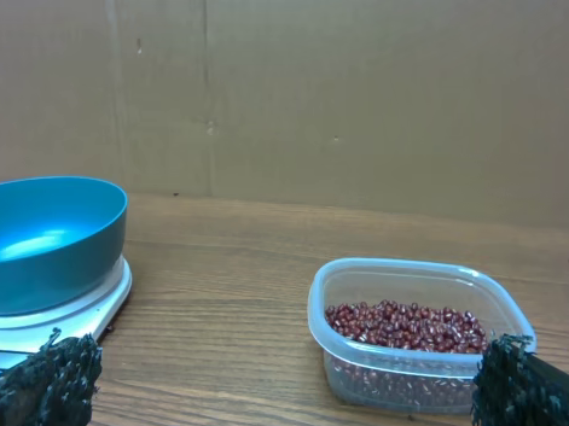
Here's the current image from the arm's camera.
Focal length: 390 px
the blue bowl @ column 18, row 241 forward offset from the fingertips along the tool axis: 272 mm
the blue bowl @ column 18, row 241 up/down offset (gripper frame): 116 mm down
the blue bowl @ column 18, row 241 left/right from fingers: 279 mm to the left
